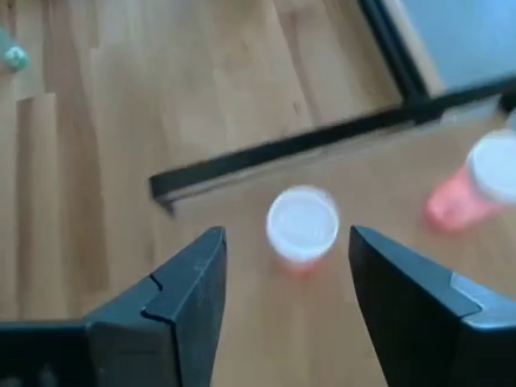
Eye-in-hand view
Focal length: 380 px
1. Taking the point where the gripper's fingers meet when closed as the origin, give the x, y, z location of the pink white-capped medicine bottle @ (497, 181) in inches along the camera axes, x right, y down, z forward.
3.1, -0.6, 1.3
